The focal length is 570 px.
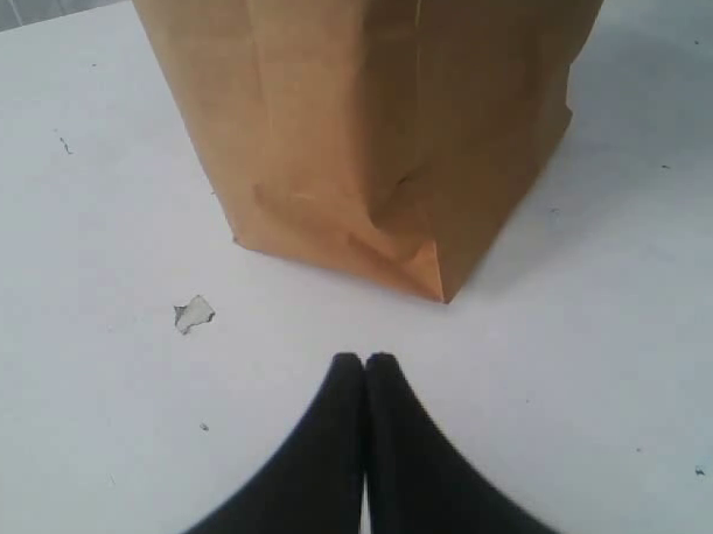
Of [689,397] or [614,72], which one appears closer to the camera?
[689,397]

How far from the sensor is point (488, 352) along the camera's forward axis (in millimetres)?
248

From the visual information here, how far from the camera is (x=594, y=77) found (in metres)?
0.431

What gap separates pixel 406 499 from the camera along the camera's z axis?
6.9 cm

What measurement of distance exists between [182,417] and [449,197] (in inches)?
5.58

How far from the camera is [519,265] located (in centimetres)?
28.7

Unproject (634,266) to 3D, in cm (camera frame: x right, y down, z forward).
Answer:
(13.5, 0.0, 28.3)

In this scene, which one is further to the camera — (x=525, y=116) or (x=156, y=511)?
(x=525, y=116)

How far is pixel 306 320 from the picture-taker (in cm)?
26.7

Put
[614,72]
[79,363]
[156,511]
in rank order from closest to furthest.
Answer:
[156,511], [79,363], [614,72]

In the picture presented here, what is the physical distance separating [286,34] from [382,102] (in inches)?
1.51

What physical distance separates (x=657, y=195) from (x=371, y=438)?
29.5 centimetres

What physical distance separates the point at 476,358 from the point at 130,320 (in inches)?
6.33

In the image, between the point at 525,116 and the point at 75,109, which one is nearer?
the point at 525,116

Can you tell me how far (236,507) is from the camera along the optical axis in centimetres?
6.8

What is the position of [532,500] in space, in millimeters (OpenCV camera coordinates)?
(60, 80, 202)

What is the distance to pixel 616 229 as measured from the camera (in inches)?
11.97

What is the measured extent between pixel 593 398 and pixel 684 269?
9.6 centimetres

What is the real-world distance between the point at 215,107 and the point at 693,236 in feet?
0.800

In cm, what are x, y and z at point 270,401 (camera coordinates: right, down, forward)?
(-3.5, 5.4, 23.5)

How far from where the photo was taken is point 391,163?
0.210 m

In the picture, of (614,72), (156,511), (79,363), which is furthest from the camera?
(614,72)

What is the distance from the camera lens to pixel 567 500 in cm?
20.1
